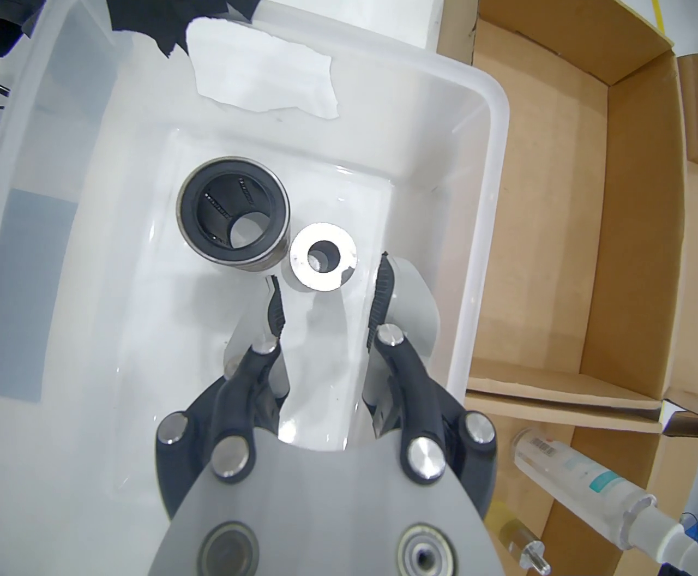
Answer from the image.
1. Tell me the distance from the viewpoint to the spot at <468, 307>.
0.113 meters
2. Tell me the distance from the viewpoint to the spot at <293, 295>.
0.196 meters
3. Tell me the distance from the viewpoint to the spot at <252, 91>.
0.140 meters
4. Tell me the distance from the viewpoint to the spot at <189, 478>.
0.059 meters
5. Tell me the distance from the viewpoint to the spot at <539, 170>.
0.229 meters
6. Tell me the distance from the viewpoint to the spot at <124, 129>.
0.170 meters
